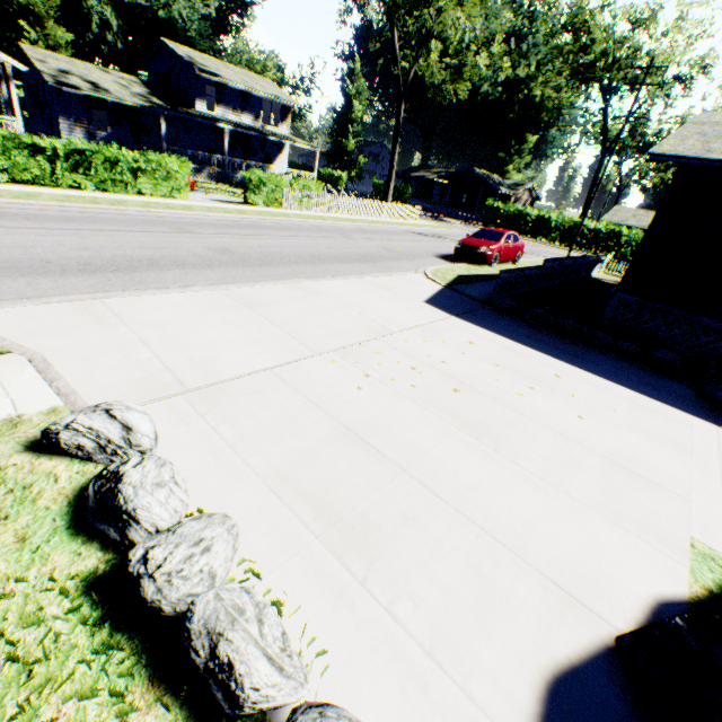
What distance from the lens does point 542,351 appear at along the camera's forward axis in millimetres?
8125

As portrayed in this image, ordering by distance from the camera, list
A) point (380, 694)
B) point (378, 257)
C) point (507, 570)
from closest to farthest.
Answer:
1. point (380, 694)
2. point (507, 570)
3. point (378, 257)

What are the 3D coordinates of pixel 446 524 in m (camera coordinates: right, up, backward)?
(0.80, -1.53, -3.38)

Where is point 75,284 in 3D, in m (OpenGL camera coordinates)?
(-5.23, 1.39, -6.61)

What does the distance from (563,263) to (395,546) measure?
52.9 ft

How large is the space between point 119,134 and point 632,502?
38609 mm

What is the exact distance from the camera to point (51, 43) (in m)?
33.9

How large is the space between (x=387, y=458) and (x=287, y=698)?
2341 millimetres

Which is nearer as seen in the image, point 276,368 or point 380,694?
point 380,694

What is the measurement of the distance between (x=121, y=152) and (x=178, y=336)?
49.2ft

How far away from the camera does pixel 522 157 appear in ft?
232

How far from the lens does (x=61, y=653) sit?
201 cm

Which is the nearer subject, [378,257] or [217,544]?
[217,544]

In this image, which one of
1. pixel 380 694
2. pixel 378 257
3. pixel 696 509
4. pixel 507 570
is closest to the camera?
pixel 380 694

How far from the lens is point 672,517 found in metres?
4.04

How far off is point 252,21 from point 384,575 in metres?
60.3

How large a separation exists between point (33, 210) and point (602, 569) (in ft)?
52.2

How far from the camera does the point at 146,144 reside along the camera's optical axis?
30281mm

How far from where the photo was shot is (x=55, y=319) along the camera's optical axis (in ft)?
17.4

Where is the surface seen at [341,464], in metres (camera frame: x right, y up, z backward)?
(-0.21, -1.09, -3.82)

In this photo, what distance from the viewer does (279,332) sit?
638 centimetres

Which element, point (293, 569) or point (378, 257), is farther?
point (378, 257)

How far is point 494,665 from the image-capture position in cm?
242
